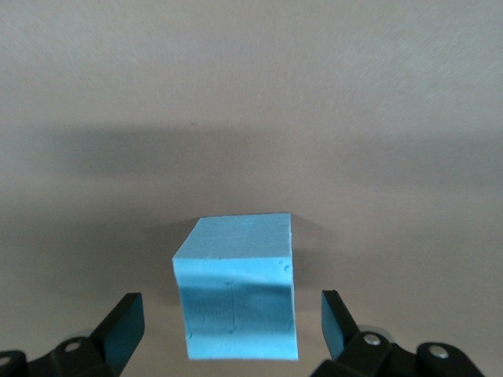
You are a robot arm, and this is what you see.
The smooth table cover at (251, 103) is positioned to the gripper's right.
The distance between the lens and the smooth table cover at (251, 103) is 18.0 centimetres.
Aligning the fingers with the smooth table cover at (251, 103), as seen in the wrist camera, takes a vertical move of 10.8 centimetres up.
